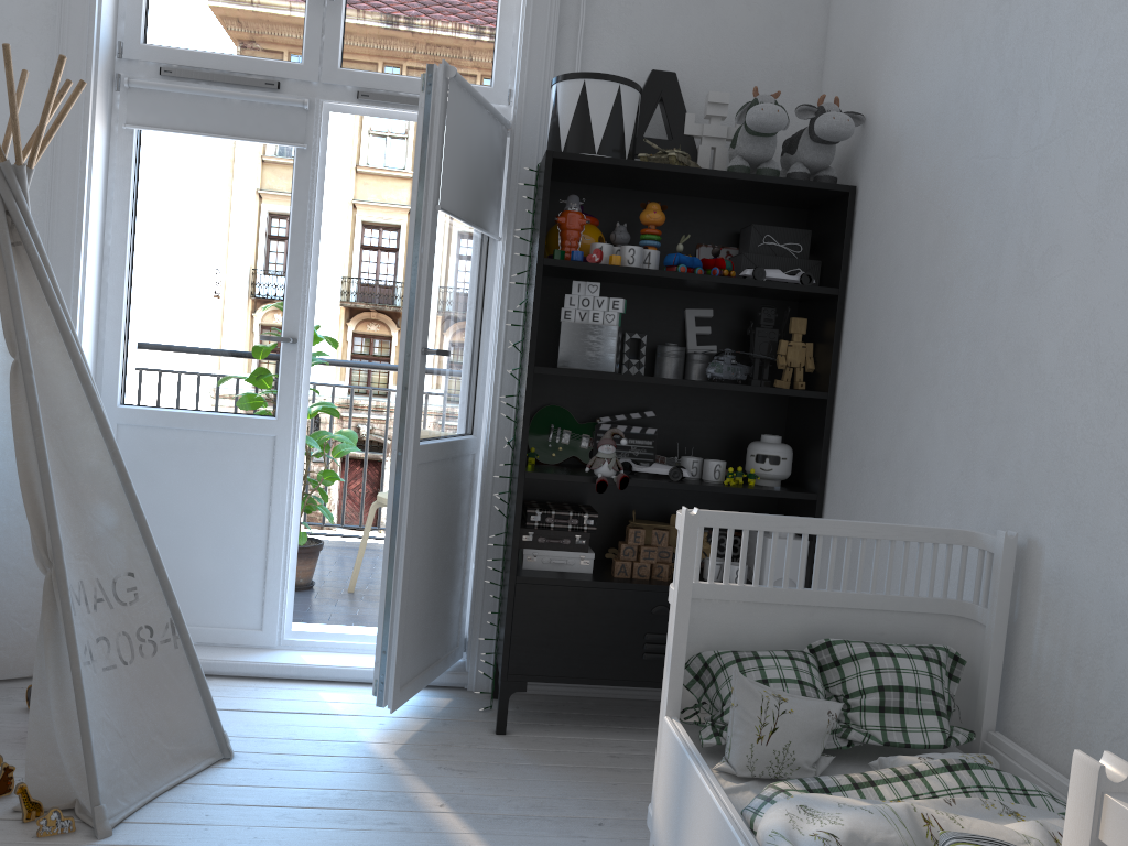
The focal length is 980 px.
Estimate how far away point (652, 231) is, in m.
2.865
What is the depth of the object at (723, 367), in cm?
298.5
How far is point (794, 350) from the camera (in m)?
2.970
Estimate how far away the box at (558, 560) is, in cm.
300.4
